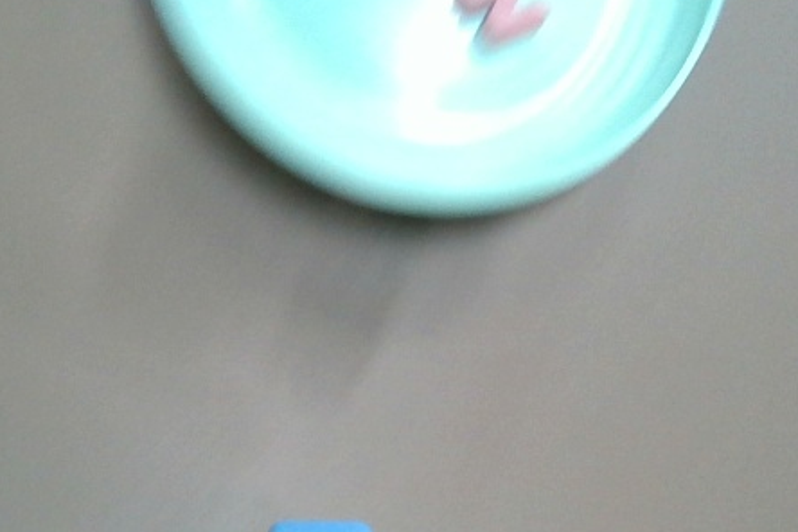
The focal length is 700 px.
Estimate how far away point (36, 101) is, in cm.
24.0
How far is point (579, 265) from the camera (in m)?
0.271
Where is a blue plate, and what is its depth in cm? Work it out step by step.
Location: (333, 33)
Opposite edges: (186, 65), (692, 65)
Size in pixels = 692 - 186 = 506 px
Physical size ≈ 17.0 cm
Depth = focal length × physical size / size in pixels = 700 × 17.0 / 506 = 23.5 cm
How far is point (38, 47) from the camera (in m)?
0.239
